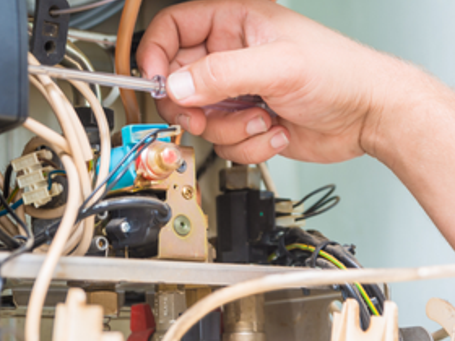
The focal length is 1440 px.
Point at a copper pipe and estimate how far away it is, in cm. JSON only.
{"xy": [137, 0], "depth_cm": 106.3}
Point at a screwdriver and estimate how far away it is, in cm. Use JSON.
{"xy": [142, 86], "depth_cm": 102.6}
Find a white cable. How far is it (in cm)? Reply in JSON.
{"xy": [327, 280], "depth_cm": 87.2}
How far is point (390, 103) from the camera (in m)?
1.109
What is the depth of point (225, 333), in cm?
108.6
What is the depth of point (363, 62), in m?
1.096
